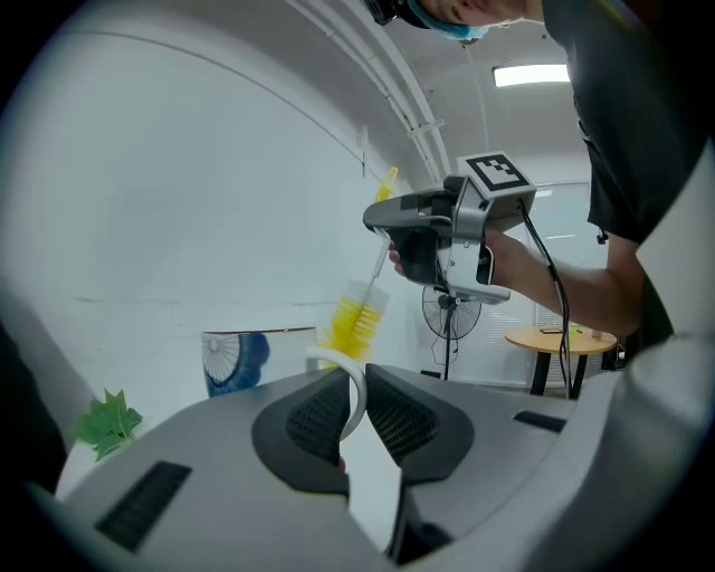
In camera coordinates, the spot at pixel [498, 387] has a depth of 1339 mm.
